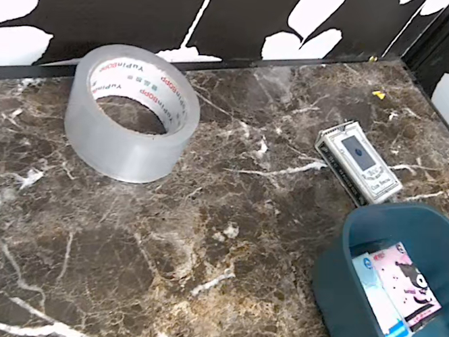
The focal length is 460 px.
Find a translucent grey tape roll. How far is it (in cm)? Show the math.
Pixel: (130, 155)
Edge pixels: (73, 84), (186, 145)
Apparent size = sqrt((186 - 73)**2 + (145 - 84)**2) = 128 px
Real size ~ 9.1 cm
Depth = focal length * real size / apparent size = 460 * 9.1 / 128 = 32.7 cm
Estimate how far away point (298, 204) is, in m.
0.447
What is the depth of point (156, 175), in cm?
37.1
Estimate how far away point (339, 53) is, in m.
0.674
